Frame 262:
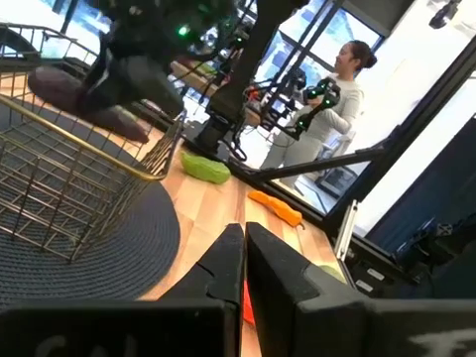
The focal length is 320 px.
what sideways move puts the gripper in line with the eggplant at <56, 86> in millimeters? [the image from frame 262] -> That's 171 mm left.
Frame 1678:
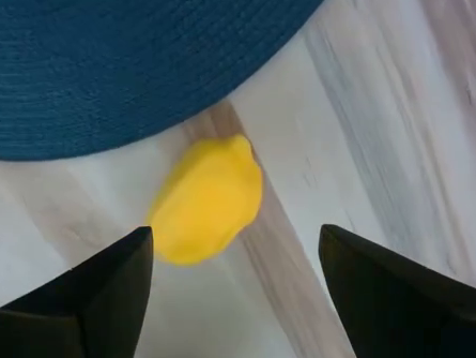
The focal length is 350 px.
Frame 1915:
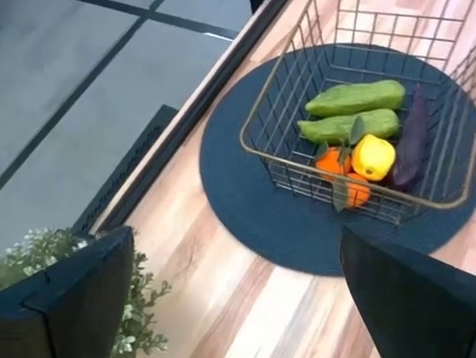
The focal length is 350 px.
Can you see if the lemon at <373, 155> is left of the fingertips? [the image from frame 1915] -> no
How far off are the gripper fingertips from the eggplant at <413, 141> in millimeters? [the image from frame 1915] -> Something like 415 mm.
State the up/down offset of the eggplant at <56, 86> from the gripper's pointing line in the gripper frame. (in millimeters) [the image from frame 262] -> About 35 mm up.
